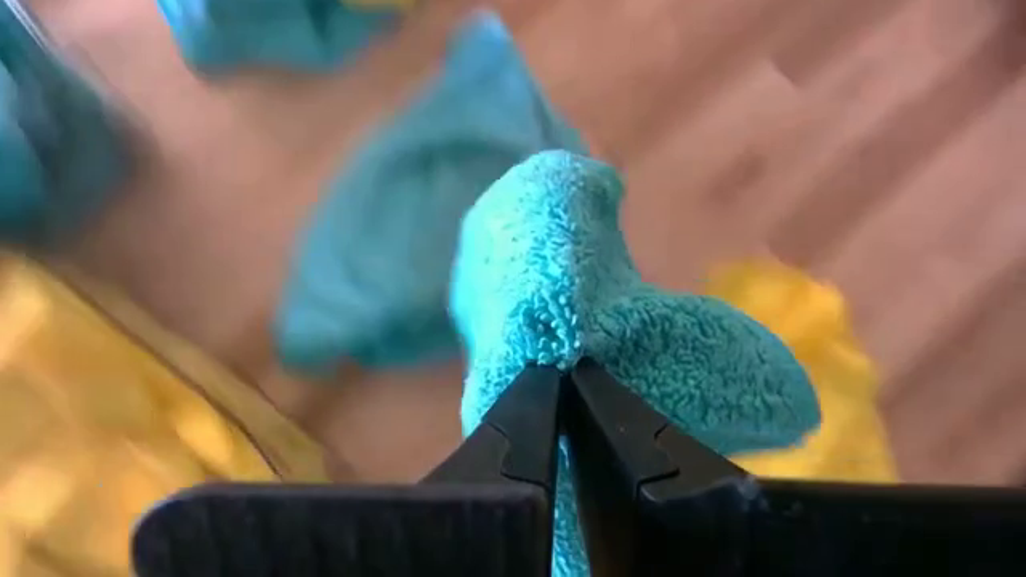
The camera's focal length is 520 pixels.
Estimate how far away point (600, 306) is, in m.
0.11
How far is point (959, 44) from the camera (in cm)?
39.0
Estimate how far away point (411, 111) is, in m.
0.35
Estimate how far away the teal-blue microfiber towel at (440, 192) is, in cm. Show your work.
Physical span ≈ 24.2 cm
Edges: (332, 368), (522, 59)
Span in pixels = sqrt((522 - 332)^2 + (368 - 59)^2) = 363 px
Distance = focal length * physical span / span in pixels = 520 * 24.2 / 363 = 34.7 cm
